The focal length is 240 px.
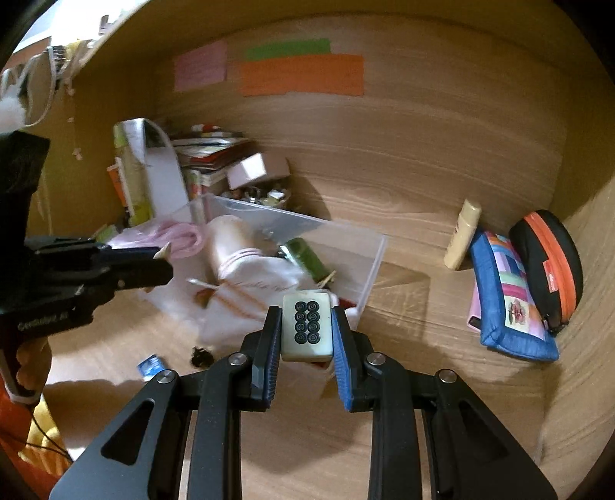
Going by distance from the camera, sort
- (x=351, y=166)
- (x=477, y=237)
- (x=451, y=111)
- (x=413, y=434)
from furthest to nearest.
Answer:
(x=351, y=166) → (x=477, y=237) → (x=451, y=111) → (x=413, y=434)

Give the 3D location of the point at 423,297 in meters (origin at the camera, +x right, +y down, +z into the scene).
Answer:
(0.147, 0.051, 0.264)

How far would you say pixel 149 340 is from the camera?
0.696 ft

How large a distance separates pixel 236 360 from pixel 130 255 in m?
0.11

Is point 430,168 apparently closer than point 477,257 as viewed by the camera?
No

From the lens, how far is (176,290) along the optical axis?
0.23 metres

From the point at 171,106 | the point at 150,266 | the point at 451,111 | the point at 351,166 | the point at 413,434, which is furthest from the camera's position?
the point at 171,106

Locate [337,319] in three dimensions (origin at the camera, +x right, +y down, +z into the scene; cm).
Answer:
(1.5, 2.9, 10.6)

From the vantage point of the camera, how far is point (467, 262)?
1.016 feet

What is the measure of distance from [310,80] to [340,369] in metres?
0.36

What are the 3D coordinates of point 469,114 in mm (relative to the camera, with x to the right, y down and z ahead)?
(217, -186, 212)

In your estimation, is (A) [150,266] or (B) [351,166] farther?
(B) [351,166]

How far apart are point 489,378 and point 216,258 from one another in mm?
324

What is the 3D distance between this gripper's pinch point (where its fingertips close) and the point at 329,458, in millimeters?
121

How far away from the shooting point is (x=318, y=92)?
0.28m

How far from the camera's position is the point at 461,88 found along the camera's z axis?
0.642 feet

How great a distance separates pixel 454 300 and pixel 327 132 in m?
0.29

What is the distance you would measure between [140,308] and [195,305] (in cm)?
8.7

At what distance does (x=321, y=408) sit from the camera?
169 mm

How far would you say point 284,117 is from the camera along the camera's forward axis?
0.33 metres

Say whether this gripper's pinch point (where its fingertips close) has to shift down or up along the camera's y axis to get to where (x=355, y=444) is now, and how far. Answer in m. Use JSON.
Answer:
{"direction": "down", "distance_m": 0.112}

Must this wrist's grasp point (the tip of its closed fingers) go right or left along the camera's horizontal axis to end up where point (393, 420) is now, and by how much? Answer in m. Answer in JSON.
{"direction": "right", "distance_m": 0.023}

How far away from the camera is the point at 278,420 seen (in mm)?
160

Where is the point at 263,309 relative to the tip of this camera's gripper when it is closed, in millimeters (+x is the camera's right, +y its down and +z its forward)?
(-26, -5, 11)

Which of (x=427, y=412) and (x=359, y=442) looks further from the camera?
(x=359, y=442)

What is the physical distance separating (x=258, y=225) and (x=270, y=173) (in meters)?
0.08

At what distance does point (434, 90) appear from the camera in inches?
8.53
